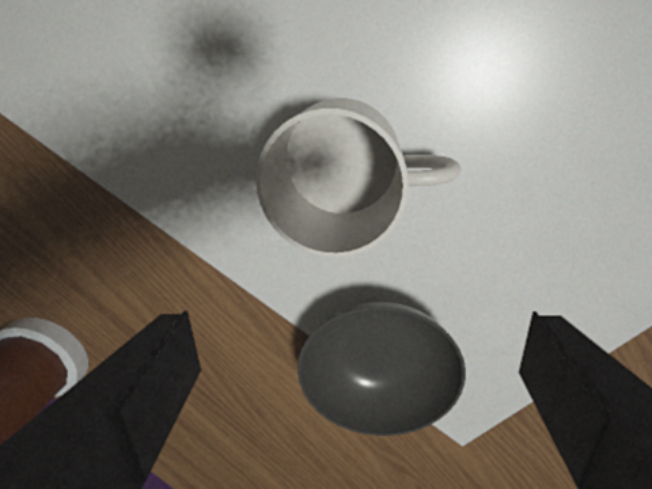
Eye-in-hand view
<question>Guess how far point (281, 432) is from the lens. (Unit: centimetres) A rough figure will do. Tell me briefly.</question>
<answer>44 cm or so.</answer>
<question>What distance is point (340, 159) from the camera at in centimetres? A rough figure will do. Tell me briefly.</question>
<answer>Estimated at 30 cm.</answer>
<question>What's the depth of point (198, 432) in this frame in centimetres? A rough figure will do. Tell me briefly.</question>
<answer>Somewhere near 46 cm.</answer>
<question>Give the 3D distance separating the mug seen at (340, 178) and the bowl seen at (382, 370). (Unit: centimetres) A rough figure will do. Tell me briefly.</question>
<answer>Somewhere around 20 cm.</answer>
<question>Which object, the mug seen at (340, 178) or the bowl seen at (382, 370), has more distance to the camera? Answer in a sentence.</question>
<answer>It's the bowl.</answer>
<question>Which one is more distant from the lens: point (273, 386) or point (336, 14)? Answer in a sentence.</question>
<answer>The more distant is point (273, 386).</answer>
